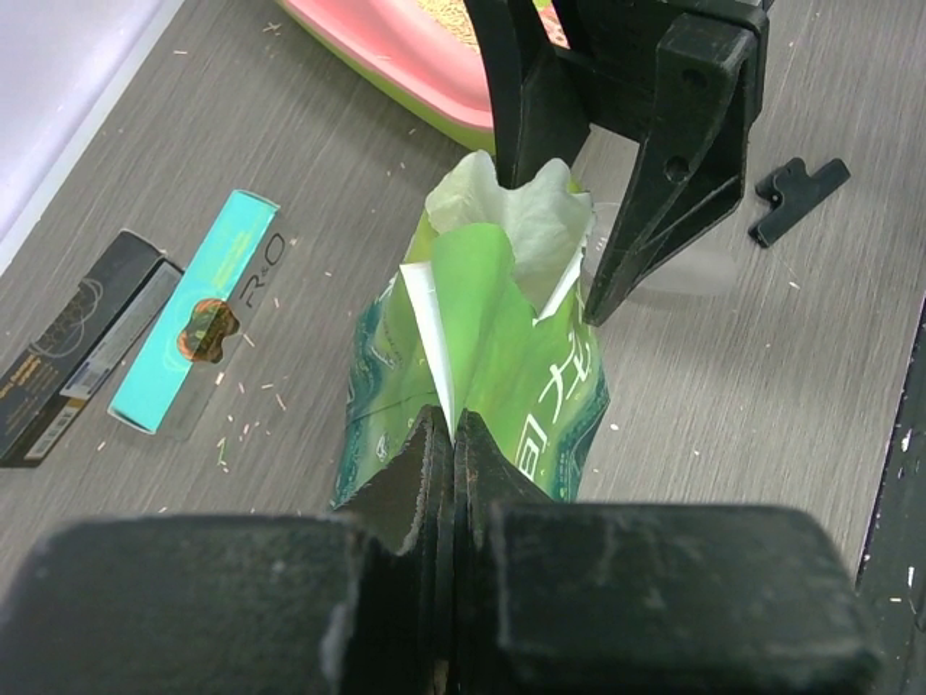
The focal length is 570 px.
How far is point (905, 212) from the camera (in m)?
0.459
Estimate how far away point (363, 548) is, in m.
0.037
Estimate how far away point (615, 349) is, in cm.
43.8
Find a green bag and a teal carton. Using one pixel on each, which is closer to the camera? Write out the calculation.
Green bag: at (478, 329), depth ≈ 15.8 cm
Teal carton: at (162, 397), depth ≈ 39.2 cm
Compare the depths: 15.8 < 39.2
Closer: green bag
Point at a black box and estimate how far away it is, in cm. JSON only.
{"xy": [62, 368], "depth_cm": 40.0}
